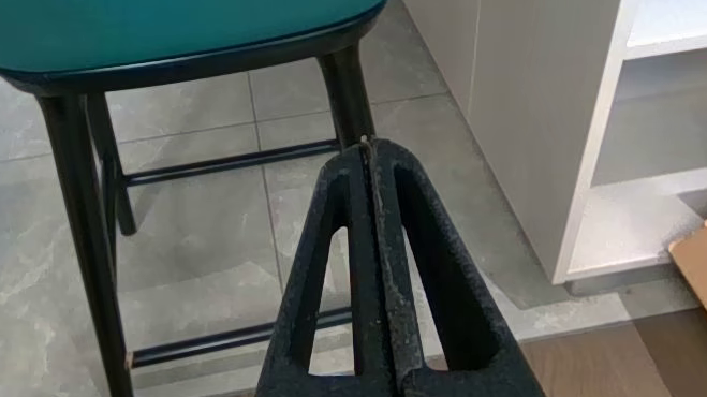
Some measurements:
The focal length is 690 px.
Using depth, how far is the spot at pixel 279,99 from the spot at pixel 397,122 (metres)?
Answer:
My estimate is 0.249 m.
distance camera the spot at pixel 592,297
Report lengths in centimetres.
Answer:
That's 101.0 cm.
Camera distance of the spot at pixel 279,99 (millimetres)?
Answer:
Looks like 1383 mm.
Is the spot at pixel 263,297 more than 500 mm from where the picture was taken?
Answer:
Yes
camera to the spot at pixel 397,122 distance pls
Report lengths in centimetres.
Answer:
About 131.0 cm.
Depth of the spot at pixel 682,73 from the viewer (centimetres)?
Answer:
Its depth is about 116.7 cm.
